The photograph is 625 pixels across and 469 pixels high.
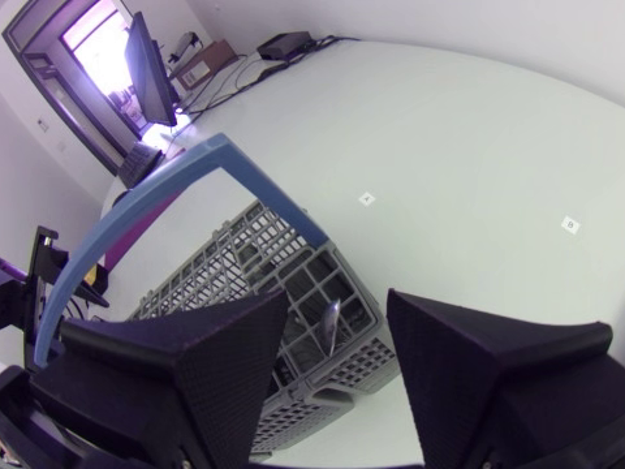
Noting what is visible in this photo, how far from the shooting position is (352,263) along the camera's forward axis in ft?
1.003

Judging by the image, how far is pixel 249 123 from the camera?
64.5 cm

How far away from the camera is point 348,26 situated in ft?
2.239

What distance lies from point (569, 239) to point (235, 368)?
29.1 centimetres

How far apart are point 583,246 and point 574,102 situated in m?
0.246

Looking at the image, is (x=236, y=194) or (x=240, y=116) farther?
(x=240, y=116)

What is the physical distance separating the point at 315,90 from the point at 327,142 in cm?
21.8

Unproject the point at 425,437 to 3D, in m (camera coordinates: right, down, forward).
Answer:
(0.038, 0.073, 0.082)

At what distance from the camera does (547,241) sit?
212 millimetres

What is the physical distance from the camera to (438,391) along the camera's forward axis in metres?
0.074

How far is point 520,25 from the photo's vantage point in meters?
0.294

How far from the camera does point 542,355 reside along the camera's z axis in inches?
1.64

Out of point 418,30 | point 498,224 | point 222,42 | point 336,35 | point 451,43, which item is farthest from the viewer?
point 222,42

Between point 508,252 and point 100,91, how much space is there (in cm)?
467.2

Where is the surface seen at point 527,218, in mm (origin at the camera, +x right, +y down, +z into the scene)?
(210, -14, 234)

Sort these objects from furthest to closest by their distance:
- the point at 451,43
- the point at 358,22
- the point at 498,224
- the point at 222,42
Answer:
the point at 222,42 → the point at 358,22 → the point at 451,43 → the point at 498,224

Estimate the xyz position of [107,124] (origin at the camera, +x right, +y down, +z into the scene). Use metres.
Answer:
(-3.003, -1.509, 3.304)

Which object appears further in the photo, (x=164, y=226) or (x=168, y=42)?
(x=168, y=42)

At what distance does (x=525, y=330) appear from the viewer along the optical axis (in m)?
0.058

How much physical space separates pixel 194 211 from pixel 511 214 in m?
0.503

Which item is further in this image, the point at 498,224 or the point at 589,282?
the point at 498,224

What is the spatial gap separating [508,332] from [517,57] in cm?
53.4

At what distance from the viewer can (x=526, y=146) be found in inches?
10.81
